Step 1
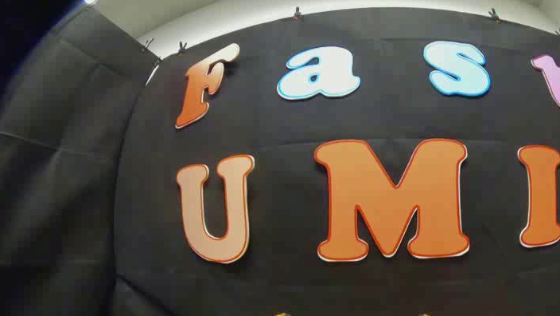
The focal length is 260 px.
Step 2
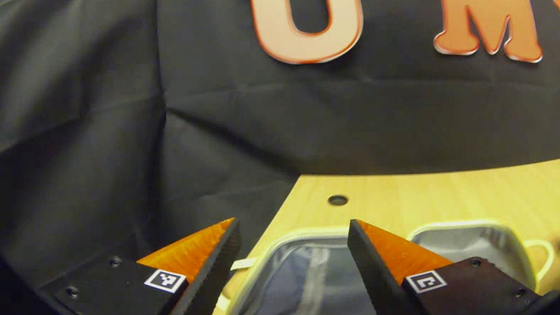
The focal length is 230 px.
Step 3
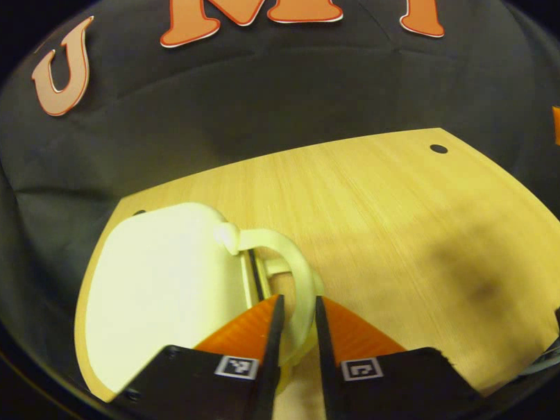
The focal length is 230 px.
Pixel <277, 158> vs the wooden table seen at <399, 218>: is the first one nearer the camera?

no

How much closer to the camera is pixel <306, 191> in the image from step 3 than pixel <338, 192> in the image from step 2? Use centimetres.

16.2 centimeters

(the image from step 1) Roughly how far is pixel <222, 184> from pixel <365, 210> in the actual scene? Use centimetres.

~31.2 centimeters

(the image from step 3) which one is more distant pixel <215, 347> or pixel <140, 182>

pixel <140, 182>

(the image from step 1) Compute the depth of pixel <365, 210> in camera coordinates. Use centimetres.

~42.6 centimeters

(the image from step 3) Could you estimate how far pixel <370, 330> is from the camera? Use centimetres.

~8.8 centimeters

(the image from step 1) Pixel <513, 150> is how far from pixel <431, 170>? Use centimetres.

~20.0 centimeters

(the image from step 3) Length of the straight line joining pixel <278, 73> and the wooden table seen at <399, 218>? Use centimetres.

~41.6 centimeters

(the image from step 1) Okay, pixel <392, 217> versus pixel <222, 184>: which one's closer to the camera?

pixel <392, 217>

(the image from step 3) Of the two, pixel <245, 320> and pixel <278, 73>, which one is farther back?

pixel <278, 73>

